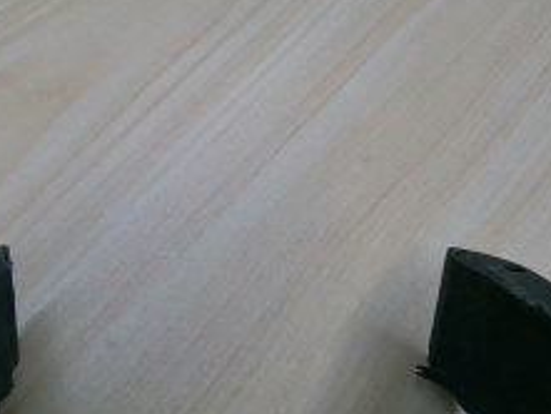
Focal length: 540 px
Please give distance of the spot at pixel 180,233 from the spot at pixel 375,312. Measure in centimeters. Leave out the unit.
4.5

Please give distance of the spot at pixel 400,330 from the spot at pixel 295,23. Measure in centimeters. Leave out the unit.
9.1

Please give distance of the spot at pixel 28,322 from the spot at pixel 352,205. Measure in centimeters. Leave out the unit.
7.7

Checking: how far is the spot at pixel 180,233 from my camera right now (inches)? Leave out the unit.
4.7

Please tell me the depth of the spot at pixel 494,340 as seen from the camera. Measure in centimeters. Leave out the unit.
8.3

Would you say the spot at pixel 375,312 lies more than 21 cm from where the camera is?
no

